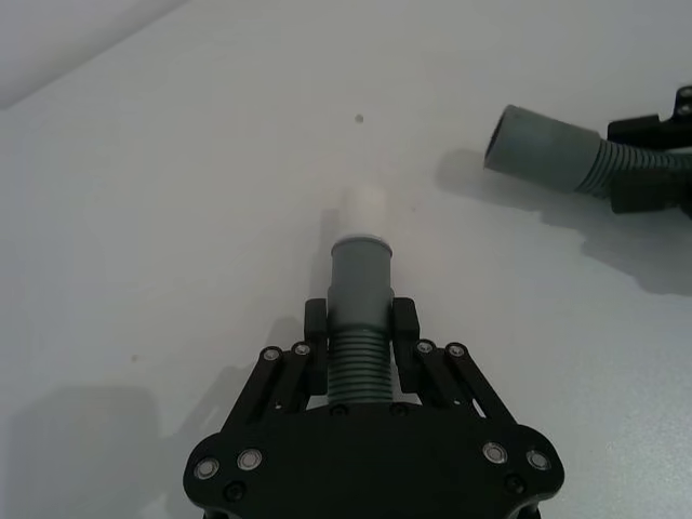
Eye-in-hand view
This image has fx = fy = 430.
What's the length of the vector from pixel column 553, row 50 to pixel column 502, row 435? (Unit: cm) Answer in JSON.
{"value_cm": 21.6}
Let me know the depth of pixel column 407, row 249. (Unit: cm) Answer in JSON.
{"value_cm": 16.7}
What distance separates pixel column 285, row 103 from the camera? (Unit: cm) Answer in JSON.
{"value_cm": 20.0}
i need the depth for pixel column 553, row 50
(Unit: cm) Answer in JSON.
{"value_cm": 22.9}
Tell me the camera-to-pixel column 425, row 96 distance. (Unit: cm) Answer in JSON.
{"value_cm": 20.8}
